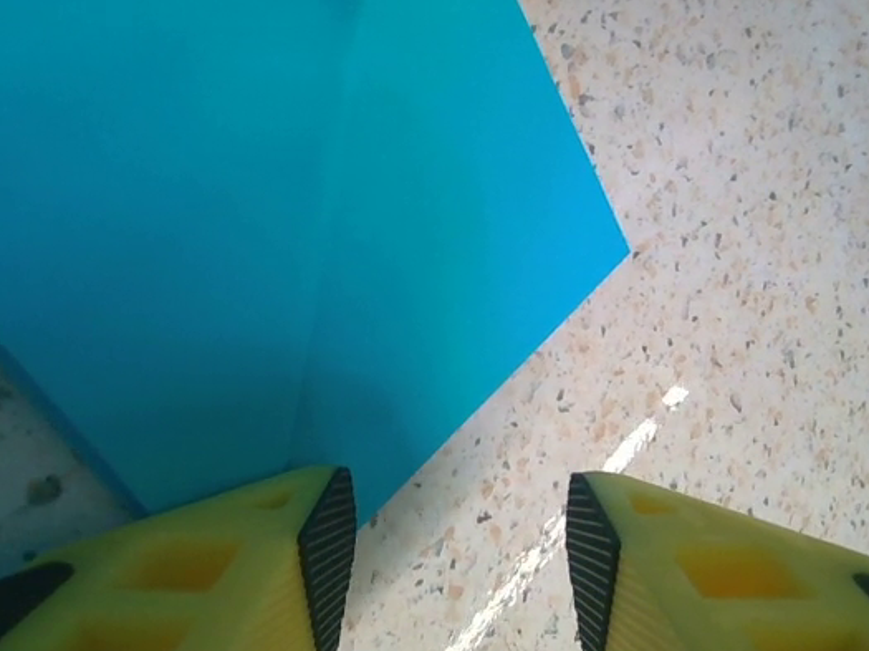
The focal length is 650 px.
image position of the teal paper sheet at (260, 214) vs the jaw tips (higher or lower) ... higher
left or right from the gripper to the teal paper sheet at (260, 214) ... left
